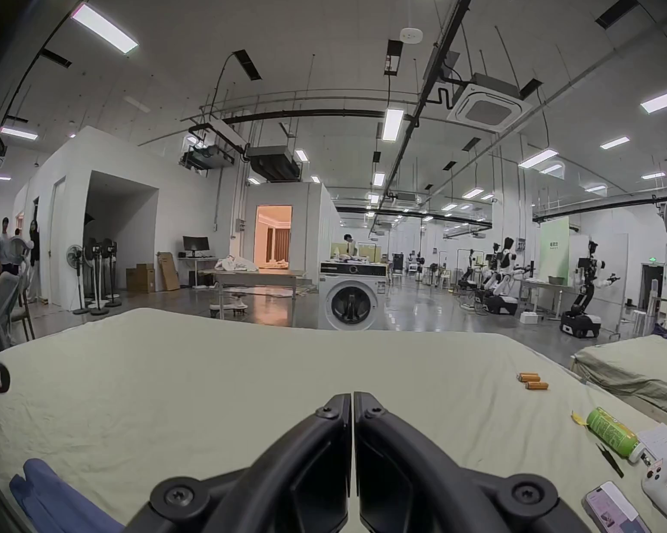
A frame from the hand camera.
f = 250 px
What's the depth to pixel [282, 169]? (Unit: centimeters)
615.8
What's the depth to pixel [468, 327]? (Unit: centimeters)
314.2
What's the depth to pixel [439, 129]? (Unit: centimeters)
636.0
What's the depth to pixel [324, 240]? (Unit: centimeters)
759.1
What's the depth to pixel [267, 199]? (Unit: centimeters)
712.6
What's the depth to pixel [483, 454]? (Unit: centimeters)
27.9
